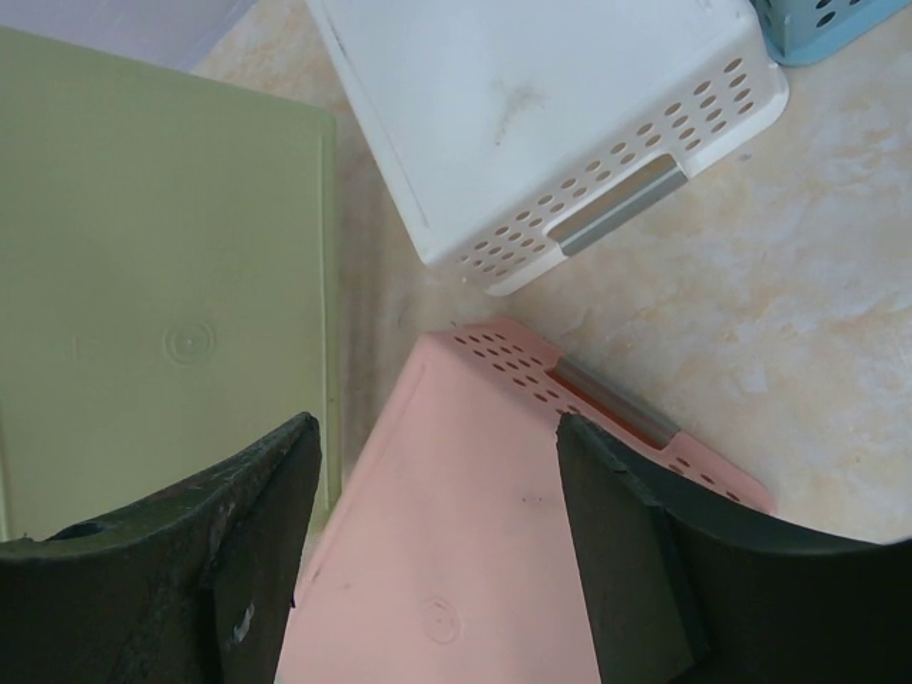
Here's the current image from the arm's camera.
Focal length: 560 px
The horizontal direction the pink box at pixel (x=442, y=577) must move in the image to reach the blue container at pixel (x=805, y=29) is right.
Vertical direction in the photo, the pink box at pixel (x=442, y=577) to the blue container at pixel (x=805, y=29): up.
